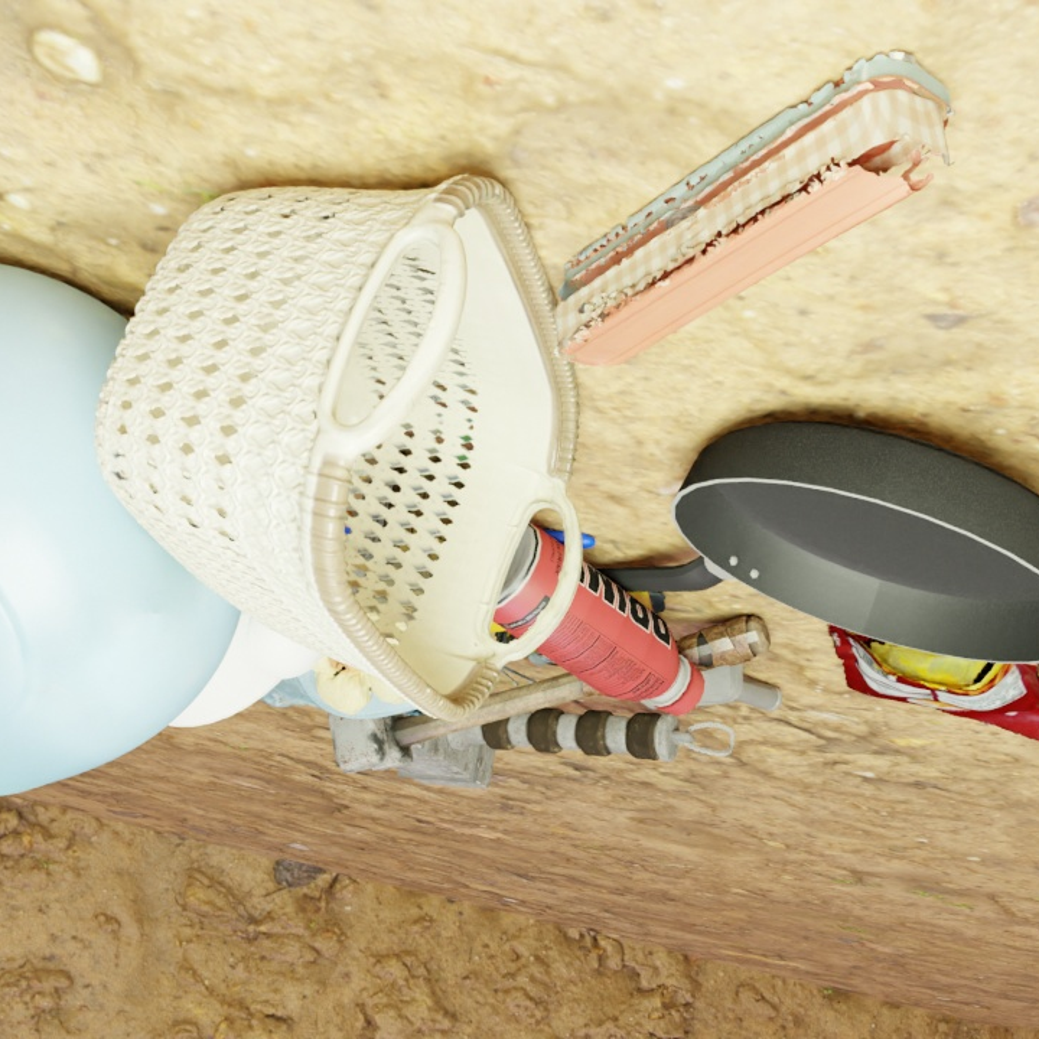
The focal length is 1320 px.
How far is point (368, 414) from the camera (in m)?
0.49
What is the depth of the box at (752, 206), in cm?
48.5
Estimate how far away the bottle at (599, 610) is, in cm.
82.7
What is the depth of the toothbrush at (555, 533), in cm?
83.6
